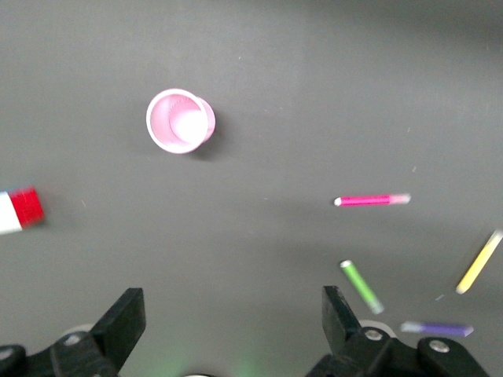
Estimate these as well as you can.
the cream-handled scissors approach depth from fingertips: cream-handled scissors not visible
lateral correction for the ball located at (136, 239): can't see any ball
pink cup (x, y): (179, 120)
